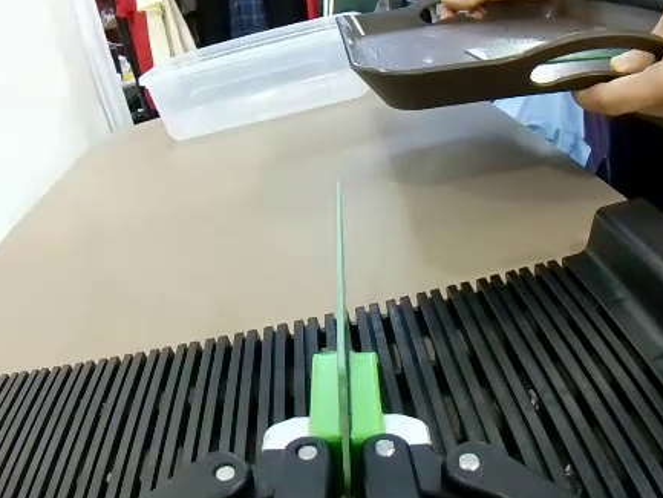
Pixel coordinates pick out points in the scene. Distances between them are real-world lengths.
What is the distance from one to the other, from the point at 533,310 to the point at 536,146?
0.251 m

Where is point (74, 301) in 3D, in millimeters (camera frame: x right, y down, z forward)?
(-195, 40, 388)

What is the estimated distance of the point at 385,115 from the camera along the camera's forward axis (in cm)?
64.7

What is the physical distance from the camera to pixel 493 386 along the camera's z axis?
8.68 inches

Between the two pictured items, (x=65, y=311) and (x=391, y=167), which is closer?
(x=65, y=311)

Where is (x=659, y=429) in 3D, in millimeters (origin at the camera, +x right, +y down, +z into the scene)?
(123, 69, 175)

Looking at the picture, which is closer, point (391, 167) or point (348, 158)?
point (391, 167)

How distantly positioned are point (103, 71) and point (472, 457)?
2.280 metres

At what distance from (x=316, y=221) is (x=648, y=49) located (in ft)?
0.871

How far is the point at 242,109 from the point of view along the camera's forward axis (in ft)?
2.415

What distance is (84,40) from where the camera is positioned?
1.903 m

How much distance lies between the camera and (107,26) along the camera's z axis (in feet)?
7.656

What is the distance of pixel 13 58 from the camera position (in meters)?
1.676

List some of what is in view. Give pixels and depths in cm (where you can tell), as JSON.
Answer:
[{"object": "rack", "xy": [567, 357], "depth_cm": 22.2}, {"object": "board", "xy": [343, 282]}]

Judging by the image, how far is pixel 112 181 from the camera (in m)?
0.664

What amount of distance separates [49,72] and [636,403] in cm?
201.9

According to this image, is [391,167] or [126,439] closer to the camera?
[126,439]

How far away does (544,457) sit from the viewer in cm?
18.2
